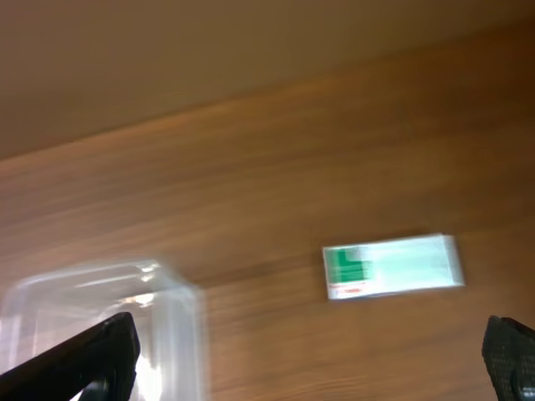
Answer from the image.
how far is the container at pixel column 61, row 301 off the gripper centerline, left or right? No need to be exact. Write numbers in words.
left: eleven inches
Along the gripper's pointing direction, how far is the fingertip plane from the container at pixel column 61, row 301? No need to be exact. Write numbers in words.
nine inches
